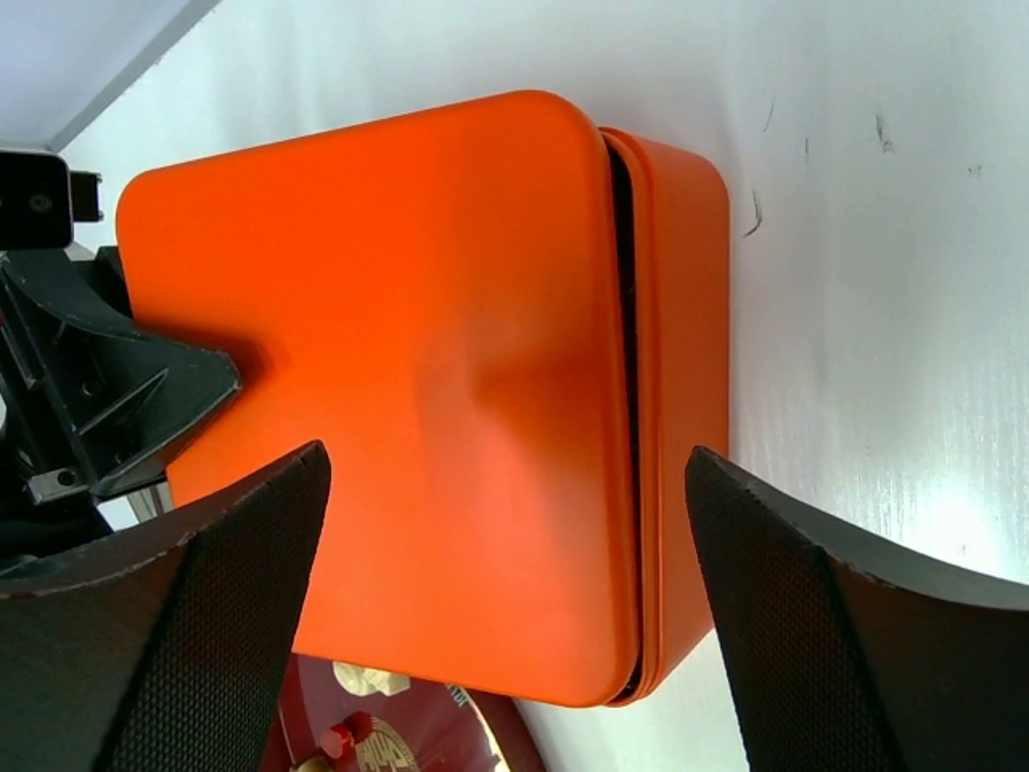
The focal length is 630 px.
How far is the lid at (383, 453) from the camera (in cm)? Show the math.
Actual size ≈ 17.9 cm
Endpoints: (357, 127), (402, 672)
Size in the image = √((402 - 357)² + (672 - 127)²) = 547 px
Depth = focal length · actual size / size in the image = 630 · 17.9 / 547 = 20.6 cm
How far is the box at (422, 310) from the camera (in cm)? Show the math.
Actual size ≈ 18.1 cm
Endpoints: (422, 113), (422, 677)
Size in the image = 677 - 113 = 564 px
Depth = focal length · actual size / size in the image = 630 · 18.1 / 564 = 20.2 cm
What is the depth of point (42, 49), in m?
0.50
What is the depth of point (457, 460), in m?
0.19
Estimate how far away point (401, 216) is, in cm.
18.0
